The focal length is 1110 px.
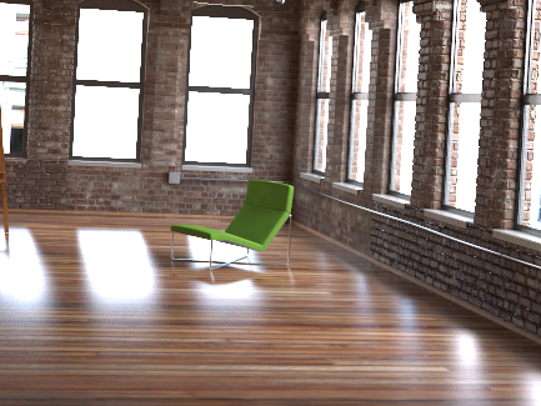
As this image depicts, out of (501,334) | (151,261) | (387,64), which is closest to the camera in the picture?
(501,334)

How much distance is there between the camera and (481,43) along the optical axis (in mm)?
9399

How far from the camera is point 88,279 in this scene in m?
9.34

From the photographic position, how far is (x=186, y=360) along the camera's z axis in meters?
6.69

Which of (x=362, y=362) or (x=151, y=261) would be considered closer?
(x=362, y=362)

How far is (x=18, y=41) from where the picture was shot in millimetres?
14065

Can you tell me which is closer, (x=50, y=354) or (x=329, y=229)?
(x=50, y=354)

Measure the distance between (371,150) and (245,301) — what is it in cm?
338

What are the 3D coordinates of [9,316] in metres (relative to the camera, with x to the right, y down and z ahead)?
(-1.80, 0.78, 7.63)

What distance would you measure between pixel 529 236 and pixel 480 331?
0.79 m

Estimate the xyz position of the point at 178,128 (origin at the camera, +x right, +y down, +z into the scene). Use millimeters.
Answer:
(-1218, -988, 14501)

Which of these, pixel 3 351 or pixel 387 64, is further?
pixel 387 64

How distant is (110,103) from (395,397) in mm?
9014

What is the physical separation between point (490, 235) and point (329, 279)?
1.90 metres

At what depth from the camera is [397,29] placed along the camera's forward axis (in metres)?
11.3

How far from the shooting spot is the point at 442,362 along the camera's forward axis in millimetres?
7065

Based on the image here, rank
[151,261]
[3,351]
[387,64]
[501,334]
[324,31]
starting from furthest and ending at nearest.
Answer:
1. [324,31]
2. [387,64]
3. [151,261]
4. [501,334]
5. [3,351]

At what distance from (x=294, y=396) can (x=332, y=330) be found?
1.85 m

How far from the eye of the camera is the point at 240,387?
6143mm

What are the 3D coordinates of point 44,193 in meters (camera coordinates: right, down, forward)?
(-2.91, -0.13, 14.16)

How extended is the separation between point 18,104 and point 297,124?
3.66m

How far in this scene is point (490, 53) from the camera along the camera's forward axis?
8.77 meters

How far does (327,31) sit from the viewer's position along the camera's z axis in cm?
1402
